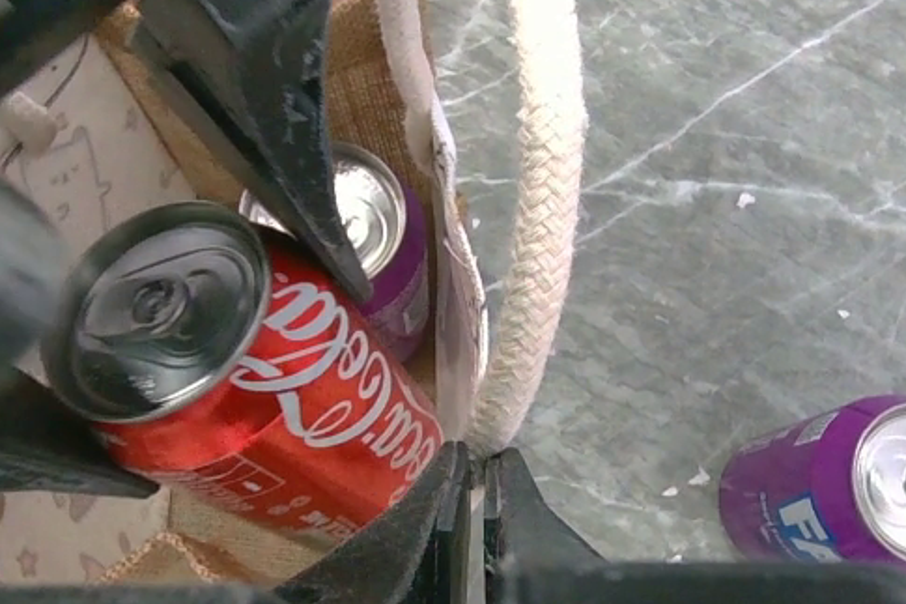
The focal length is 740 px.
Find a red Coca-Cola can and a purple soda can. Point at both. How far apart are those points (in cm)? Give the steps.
Red Coca-Cola can: pixel (225, 371), depth ≈ 14.9 cm
Purple soda can: pixel (893, 479), depth ≈ 23.7 cm
Offset across the image ≈ 18.6 cm
Depth offset = 23.7 - 14.9 = 8.8 cm
Straight-line distance = √(offset across the image² + depth offset²) = √(18.6² + 8.8²) = 20.6 cm
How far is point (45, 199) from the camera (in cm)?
23.5
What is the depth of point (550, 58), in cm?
11.0
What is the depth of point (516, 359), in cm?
12.8
